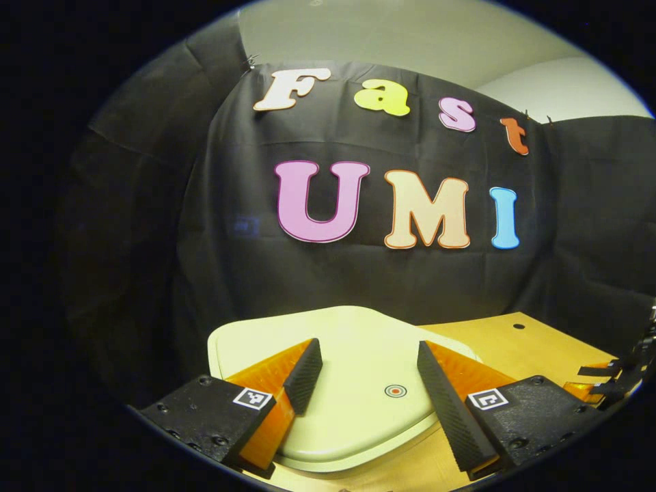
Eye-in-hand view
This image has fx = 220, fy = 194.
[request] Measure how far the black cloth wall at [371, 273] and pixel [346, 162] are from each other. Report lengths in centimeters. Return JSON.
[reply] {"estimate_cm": 41.2}
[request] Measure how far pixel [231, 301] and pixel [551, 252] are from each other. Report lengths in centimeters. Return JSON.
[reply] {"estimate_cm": 134.0}
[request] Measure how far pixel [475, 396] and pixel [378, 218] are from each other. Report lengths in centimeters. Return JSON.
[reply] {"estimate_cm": 63.8}
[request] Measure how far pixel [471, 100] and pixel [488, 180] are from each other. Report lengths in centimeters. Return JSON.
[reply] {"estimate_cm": 49.6}
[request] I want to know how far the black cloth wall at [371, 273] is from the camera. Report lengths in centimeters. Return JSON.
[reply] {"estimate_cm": 67.5}
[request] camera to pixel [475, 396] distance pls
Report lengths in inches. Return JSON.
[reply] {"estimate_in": 2.0}
